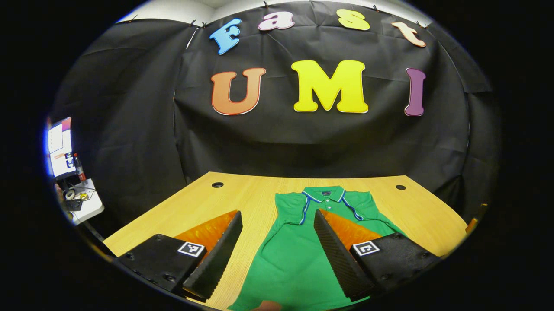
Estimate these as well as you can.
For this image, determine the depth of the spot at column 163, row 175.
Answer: 61.9 cm
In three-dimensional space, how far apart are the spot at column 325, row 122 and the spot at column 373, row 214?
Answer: 46.7 cm
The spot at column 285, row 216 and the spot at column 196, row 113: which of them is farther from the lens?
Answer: the spot at column 196, row 113
